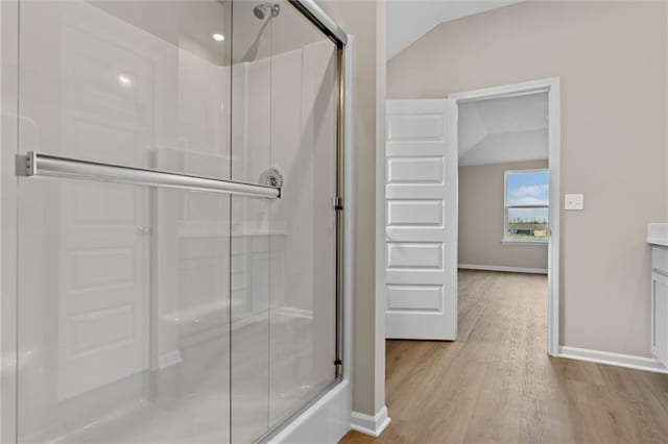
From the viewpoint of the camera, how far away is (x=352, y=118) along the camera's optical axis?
1.83 metres

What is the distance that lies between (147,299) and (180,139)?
0.58 meters

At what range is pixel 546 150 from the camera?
7.16 m

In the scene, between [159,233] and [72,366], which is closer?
[72,366]

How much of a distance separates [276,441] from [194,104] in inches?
49.4

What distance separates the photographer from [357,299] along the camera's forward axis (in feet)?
5.95

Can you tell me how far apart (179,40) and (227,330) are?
3.70 feet

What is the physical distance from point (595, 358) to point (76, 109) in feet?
10.7

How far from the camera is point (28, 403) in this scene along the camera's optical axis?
1013mm

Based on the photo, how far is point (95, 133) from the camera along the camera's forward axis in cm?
113

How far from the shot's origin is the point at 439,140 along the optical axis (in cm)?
315

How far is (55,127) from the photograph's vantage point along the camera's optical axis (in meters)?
1.00

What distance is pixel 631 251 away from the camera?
260 centimetres

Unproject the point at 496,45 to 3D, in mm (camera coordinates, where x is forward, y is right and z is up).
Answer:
(3139, 1308, 1426)

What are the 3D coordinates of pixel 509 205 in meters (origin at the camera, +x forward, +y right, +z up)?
(7.80, 3.52, 0.32)

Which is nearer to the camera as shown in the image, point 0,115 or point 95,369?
point 0,115

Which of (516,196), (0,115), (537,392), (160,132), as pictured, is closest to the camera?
(0,115)

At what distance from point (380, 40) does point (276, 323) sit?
1.36 metres

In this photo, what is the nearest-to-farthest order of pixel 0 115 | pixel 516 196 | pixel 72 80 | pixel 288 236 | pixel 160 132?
pixel 0 115 → pixel 72 80 → pixel 160 132 → pixel 288 236 → pixel 516 196

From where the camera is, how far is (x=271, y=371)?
5.04 feet

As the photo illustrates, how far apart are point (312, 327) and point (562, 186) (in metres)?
2.19

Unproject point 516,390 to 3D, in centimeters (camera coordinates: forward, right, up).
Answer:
(220, 103, -95)

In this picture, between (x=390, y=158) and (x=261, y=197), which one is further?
(x=390, y=158)
